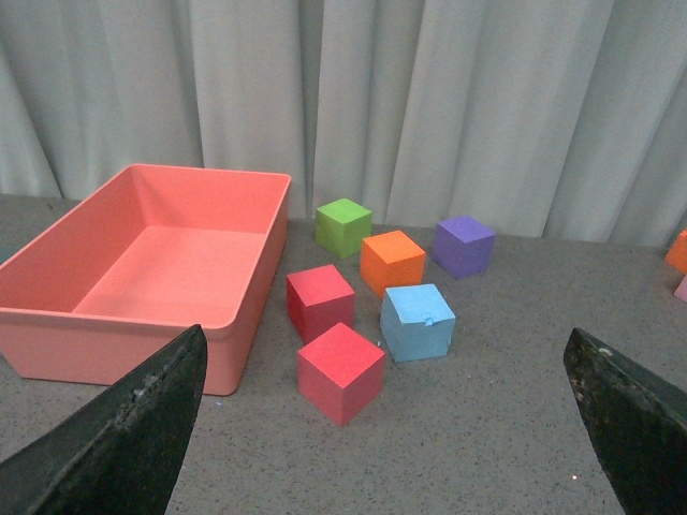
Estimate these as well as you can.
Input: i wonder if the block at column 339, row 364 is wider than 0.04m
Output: Yes.
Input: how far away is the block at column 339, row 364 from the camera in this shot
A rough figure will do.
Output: 0.38m.
